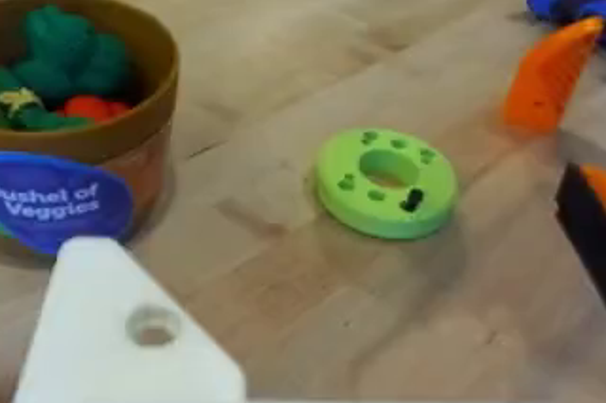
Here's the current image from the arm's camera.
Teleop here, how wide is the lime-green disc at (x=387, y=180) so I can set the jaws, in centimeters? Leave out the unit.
8.4
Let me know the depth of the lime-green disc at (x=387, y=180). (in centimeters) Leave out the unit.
44.7
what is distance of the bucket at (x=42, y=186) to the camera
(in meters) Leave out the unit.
0.324
